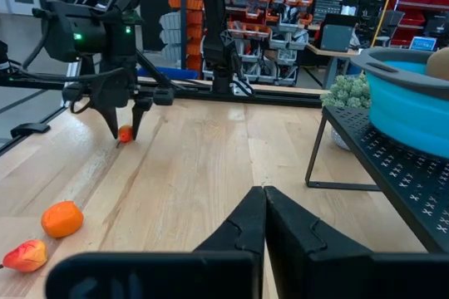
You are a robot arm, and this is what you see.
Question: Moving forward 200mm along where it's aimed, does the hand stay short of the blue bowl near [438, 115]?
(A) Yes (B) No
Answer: (B) No

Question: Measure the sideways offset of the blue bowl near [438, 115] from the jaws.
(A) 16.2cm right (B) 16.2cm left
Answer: (A) 16.2cm right

